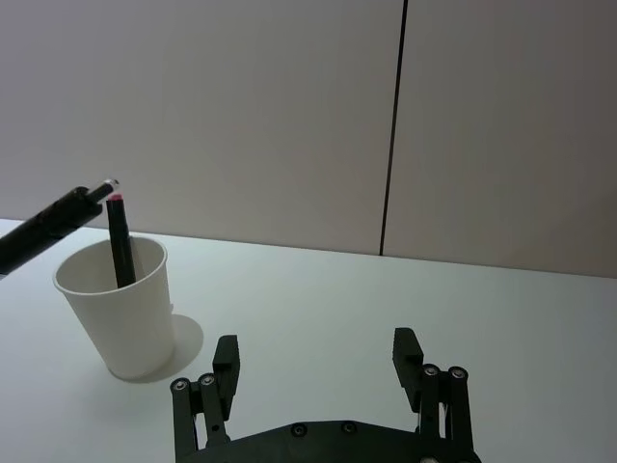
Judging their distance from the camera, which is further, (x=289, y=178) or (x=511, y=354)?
(x=289, y=178)

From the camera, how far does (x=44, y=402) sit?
1.117ft

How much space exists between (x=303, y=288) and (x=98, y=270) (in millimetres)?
228

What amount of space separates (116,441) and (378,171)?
384 mm

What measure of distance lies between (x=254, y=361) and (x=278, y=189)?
0.231m

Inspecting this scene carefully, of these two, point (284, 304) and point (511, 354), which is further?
point (284, 304)

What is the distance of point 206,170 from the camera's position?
523mm

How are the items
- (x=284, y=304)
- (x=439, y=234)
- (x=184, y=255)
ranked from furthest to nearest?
(x=184, y=255)
(x=439, y=234)
(x=284, y=304)

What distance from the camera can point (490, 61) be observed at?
381 mm

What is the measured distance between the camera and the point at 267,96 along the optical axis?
453mm

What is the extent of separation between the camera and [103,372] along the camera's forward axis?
365 mm

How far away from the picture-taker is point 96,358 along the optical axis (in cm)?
38.1

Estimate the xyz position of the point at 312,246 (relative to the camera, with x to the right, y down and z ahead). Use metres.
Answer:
(0.010, 0.021, 0.549)

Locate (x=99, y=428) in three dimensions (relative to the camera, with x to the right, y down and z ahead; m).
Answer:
(-0.175, 0.167, 0.319)

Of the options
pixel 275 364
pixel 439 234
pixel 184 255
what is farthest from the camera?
pixel 184 255

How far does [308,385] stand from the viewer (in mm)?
354

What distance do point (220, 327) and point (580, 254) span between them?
44.1 cm

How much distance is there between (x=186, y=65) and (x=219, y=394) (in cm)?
41.8

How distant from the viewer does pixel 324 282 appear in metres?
0.485

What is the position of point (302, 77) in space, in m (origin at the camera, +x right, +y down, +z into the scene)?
(-0.004, -0.176, 0.433)

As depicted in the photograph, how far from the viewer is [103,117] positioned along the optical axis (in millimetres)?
512

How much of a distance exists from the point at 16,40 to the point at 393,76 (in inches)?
18.43

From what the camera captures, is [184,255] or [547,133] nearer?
[547,133]
